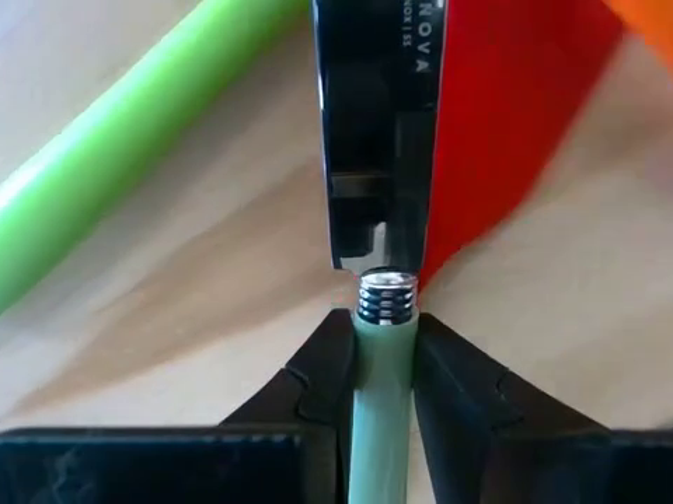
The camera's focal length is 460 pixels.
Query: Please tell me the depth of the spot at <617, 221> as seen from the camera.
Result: 0.102 m
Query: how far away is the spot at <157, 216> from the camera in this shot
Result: 0.097 m
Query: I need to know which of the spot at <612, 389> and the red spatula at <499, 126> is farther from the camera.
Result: The spot at <612, 389>
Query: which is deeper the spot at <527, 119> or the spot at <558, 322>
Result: The spot at <558, 322>
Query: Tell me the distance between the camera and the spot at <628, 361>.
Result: 0.126 m
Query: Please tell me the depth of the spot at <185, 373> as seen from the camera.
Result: 0.120 m
